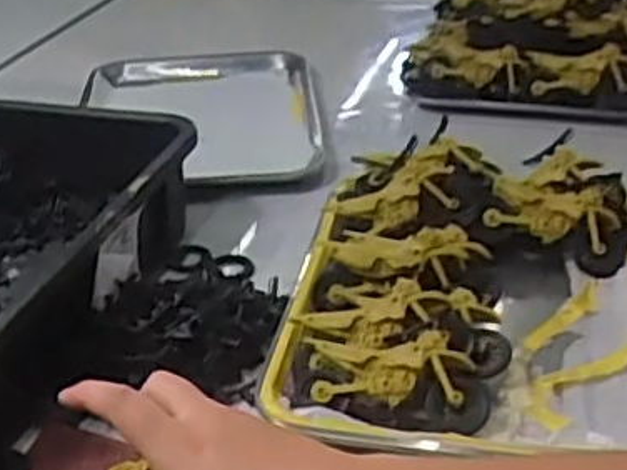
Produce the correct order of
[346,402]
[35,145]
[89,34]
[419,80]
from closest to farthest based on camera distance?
[346,402] → [35,145] → [419,80] → [89,34]

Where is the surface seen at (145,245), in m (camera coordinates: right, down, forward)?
(-0.138, 0.009, 0.771)

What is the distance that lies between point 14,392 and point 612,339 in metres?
0.41

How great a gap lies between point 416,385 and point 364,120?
0.51 metres

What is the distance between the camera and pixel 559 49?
1030 millimetres

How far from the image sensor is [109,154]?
2.788 ft

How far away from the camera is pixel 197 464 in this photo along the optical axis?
0.41 m

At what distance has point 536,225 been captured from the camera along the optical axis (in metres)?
0.78

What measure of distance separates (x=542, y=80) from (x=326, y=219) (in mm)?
360

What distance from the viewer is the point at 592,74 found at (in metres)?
1.02

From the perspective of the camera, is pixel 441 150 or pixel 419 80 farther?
pixel 419 80

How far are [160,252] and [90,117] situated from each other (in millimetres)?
151

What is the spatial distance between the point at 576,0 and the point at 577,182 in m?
0.35

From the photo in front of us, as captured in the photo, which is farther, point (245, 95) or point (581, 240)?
point (245, 95)

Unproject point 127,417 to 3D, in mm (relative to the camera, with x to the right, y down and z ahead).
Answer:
(-84, 82, 421)

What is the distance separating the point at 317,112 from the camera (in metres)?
1.05

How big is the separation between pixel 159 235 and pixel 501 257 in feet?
0.92

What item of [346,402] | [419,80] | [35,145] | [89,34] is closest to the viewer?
[346,402]

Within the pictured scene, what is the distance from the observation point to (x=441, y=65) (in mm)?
1049

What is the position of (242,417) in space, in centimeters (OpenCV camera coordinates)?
(-3.2, 8.1, 42.1)

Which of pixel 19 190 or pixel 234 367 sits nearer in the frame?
pixel 234 367

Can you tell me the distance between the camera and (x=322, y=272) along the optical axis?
28.03 inches

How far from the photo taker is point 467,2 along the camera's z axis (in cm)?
109.7
